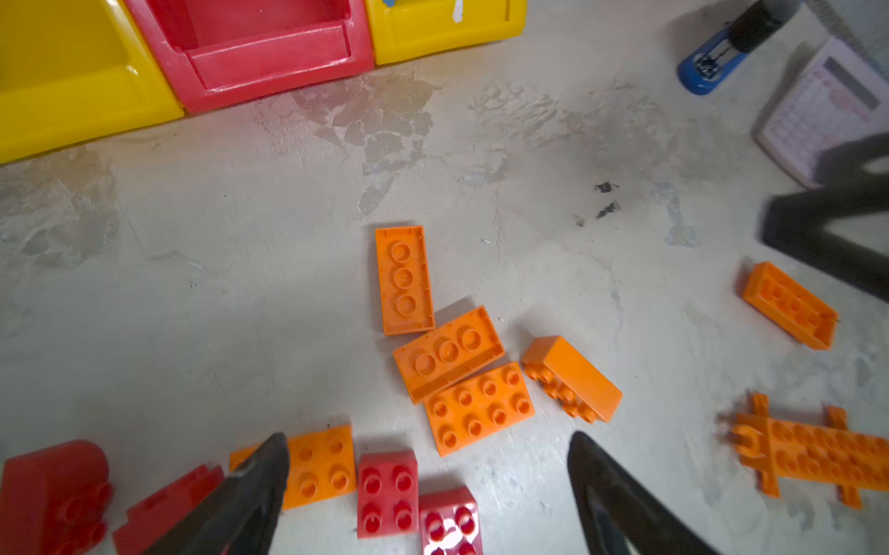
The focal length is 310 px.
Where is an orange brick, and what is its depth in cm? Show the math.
Pixel: (486, 403)
Endpoints: (431, 428), (525, 386)
Apparent size = √((525 − 431)² + (428 − 386)²) = 103 px
Actual size ≈ 6.3 cm
Depth = focal length × actual size / apparent size = 310 × 6.3 / 103 = 19.0 cm
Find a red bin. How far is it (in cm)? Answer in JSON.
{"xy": [236, 51], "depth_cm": 18.3}
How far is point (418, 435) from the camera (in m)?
0.189
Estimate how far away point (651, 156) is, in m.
0.263
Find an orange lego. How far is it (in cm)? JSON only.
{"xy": [322, 453], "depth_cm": 17.1}
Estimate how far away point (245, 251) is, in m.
0.200
